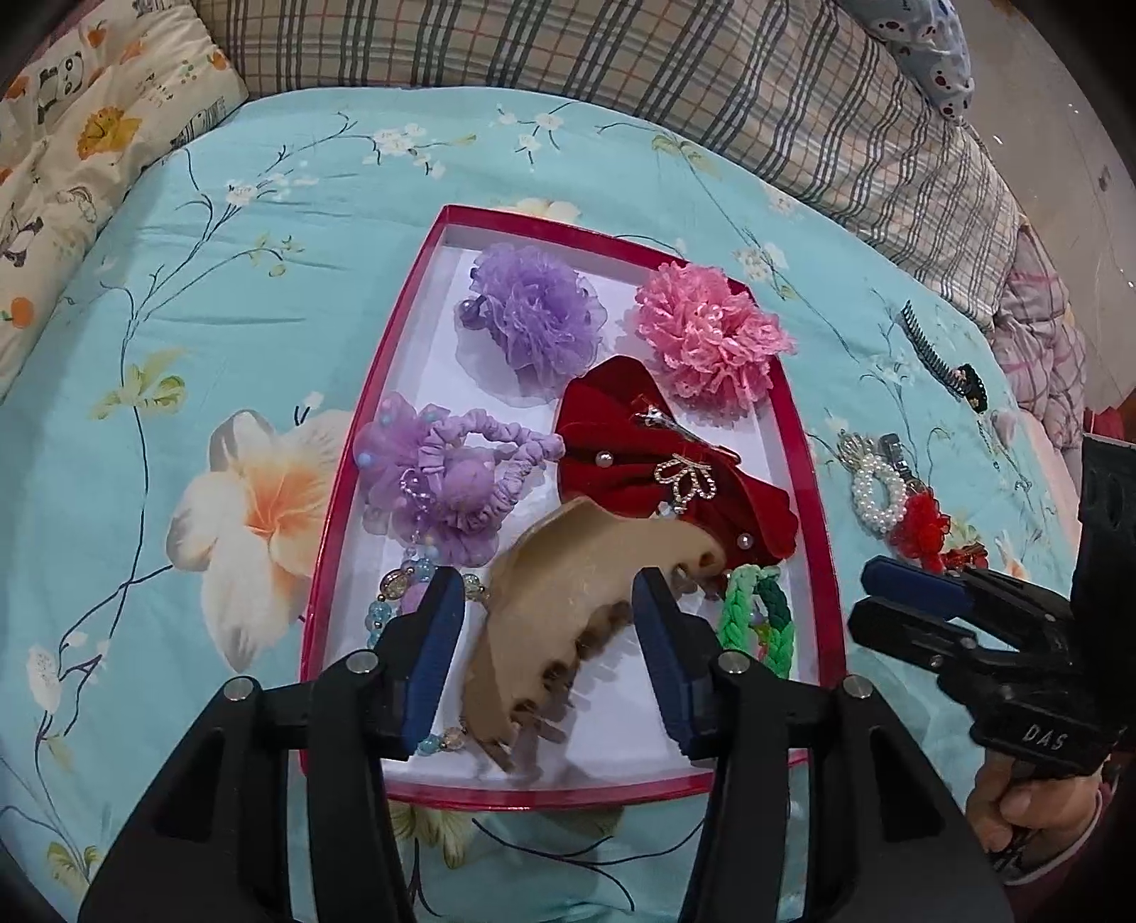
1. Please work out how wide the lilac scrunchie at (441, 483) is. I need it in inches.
Approximately 2.4 inches.
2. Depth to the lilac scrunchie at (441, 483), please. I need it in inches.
The lilac scrunchie at (441, 483) sits about 5.6 inches away.
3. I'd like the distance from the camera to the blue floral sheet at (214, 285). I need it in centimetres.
The camera is 18.8 centimetres from the blue floral sheet at (214, 285).
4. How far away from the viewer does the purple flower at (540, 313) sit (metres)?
0.196 metres, roughly.
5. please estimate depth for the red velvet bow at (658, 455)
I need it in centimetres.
Depth: 18.5 centimetres.
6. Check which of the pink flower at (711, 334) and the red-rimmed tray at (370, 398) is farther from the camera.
The pink flower is farther.
